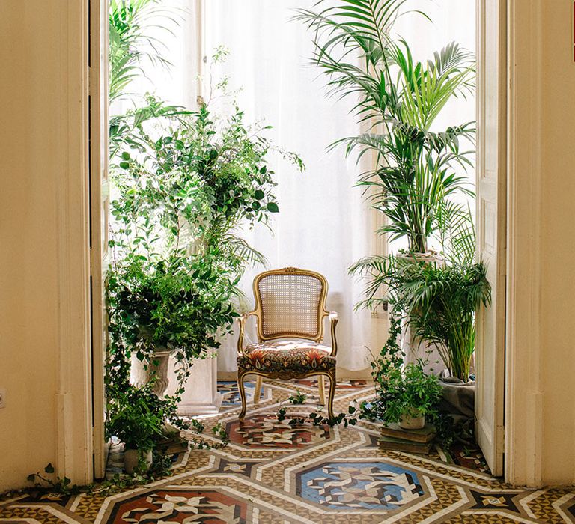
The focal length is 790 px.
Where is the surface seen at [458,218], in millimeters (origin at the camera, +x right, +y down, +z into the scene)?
(1276, -327, 5891)

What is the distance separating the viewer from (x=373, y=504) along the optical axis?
3.74m

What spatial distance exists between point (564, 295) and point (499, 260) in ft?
1.14

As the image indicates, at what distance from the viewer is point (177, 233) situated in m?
4.81

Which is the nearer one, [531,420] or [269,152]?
[531,420]

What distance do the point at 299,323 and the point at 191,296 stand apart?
4.05ft

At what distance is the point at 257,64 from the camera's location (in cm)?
588

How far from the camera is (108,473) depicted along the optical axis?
408 centimetres

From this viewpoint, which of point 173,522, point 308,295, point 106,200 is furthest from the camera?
point 308,295

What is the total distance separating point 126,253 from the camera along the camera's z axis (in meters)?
4.45

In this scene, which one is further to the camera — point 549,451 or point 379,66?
point 379,66

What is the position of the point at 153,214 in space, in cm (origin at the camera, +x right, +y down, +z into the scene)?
(-82, -29, 481)

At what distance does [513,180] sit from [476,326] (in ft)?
3.32

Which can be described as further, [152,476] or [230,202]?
[230,202]

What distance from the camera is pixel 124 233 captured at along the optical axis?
4.70m

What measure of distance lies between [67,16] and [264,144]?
7.69ft

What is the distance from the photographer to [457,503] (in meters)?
3.73

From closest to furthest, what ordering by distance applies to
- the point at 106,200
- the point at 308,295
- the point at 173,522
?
the point at 173,522 → the point at 106,200 → the point at 308,295

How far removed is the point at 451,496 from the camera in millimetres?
3811

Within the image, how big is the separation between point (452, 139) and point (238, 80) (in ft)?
6.36

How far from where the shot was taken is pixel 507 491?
3.85 metres

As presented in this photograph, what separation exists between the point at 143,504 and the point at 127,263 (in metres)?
1.41

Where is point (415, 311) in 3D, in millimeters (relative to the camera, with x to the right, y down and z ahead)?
(750, 288, 4637)
